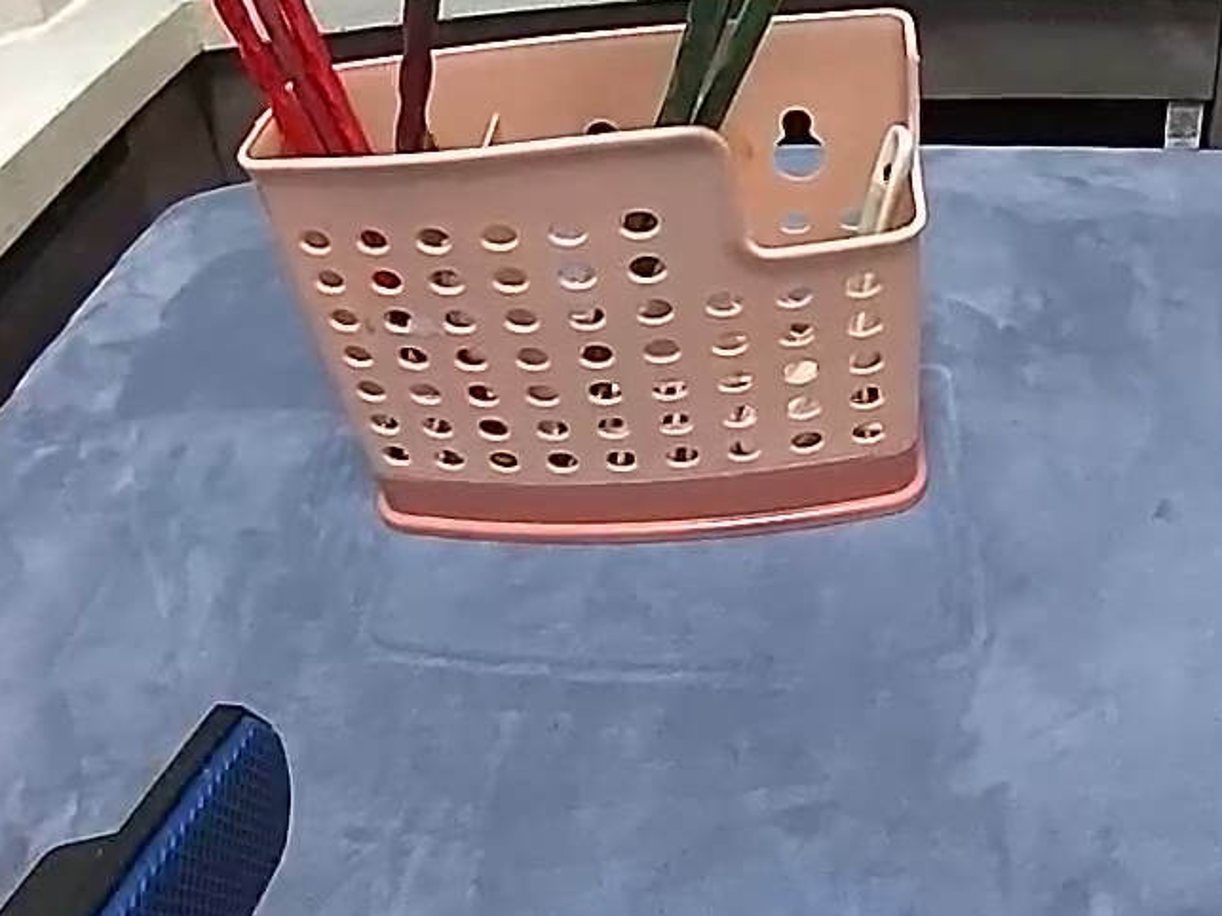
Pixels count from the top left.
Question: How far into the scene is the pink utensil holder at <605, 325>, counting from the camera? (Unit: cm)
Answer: 32.4 cm.

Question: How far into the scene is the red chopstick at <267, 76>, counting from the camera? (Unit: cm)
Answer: 31.5 cm.

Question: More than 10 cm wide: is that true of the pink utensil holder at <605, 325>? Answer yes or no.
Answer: Yes.

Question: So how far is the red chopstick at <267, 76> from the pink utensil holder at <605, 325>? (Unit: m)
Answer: 0.126 m.

